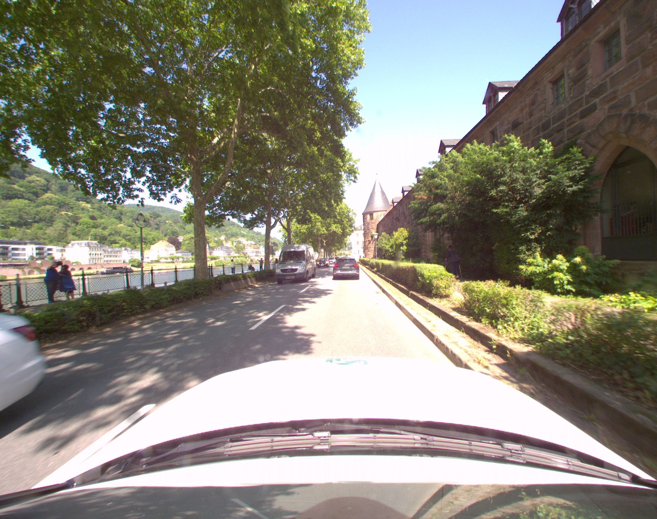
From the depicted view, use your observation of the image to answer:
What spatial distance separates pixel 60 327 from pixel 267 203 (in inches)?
1174

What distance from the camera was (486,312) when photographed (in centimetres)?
443

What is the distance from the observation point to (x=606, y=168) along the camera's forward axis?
8.43 metres

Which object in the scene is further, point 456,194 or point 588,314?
point 456,194

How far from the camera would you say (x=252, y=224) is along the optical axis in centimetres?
4145

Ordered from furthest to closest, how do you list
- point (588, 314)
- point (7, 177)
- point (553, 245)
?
1. point (7, 177)
2. point (553, 245)
3. point (588, 314)

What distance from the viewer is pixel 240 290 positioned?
14.4 meters

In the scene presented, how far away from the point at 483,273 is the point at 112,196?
24.3 meters

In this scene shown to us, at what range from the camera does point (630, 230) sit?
7899 mm

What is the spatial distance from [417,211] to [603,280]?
314 inches

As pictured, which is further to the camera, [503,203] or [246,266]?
[246,266]

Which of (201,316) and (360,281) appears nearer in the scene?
(201,316)

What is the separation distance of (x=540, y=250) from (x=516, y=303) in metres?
6.68

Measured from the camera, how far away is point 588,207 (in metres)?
8.09

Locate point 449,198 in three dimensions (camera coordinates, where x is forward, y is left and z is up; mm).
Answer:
(11899, -5530, 2743)

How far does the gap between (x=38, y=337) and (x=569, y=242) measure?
13588mm

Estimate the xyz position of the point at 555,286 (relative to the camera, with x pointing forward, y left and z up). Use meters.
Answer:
(7.86, -7.01, -0.82)

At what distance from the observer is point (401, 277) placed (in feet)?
36.8

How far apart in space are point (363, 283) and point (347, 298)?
5699mm

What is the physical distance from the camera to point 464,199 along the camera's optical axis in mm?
11574

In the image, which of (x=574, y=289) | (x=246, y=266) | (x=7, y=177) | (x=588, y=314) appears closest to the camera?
(x=588, y=314)

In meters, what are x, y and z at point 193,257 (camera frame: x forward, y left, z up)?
(15.75, 7.70, 0.11)

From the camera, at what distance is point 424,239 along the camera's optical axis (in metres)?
27.4
